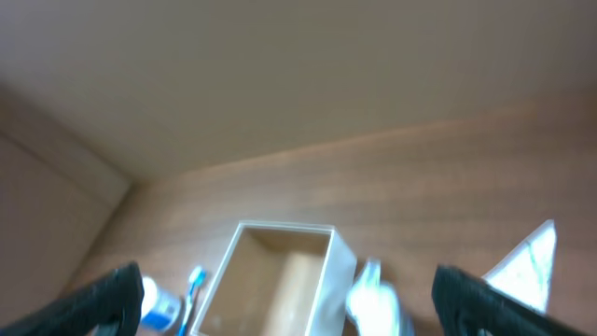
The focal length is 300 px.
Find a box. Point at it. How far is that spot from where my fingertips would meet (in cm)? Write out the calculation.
Where the fingertips would meet: pixel (295, 278), depth ≈ 9.5 cm
Box: pixel (281, 285), depth ≈ 53.5 cm
Forward = object depth - fingertip depth = 53.5 - 9.5 = 44.0 cm
Right of the fingertips ≈ -2.6 cm
Down from the fingertips ≈ 17.4 cm
Distance = √(forward² + right² + down²) = √(44.0² + (-2.6)² + 17.4²) = 47.4 cm
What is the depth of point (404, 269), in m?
0.457
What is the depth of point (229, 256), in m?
0.498
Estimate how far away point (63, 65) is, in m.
0.695
